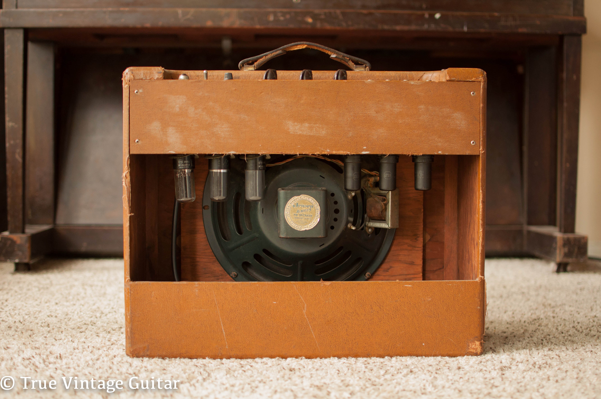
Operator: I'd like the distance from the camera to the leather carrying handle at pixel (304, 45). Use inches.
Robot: 29.5 inches
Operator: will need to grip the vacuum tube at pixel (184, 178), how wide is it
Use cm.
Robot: 2.7 centimetres
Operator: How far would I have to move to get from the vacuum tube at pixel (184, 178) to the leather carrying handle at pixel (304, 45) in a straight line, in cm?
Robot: 26.8 centimetres
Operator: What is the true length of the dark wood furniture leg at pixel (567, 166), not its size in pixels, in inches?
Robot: 22.4 inches
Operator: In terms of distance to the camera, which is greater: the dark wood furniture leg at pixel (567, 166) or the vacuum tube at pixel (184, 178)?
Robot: the dark wood furniture leg
